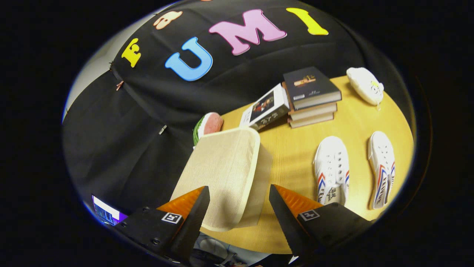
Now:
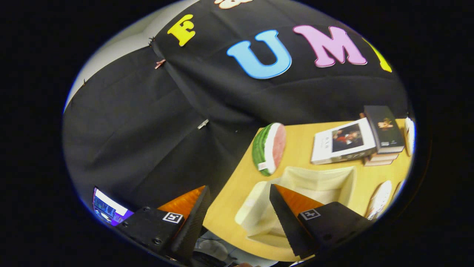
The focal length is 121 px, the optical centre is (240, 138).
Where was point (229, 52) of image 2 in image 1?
[166, 65]
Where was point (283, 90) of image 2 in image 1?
[213, 84]
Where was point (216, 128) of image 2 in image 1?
[174, 131]
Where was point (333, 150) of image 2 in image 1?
[250, 120]
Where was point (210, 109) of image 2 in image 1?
[166, 116]
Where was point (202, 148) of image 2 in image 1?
[166, 149]
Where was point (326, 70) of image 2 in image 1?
[244, 56]
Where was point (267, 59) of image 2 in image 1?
[194, 63]
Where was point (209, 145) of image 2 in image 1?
[172, 146]
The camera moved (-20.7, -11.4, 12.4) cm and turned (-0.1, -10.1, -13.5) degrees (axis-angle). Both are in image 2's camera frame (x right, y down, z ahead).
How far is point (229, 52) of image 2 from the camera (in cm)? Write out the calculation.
Same point in image 1: (166, 65)
Lens distortion: too large to triangulate
Estimated depth ~ 57.7 cm
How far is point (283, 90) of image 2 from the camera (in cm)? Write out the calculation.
Same point in image 1: (213, 84)
Lens distortion: too large to triangulate
Estimated depth ~ 65.2 cm
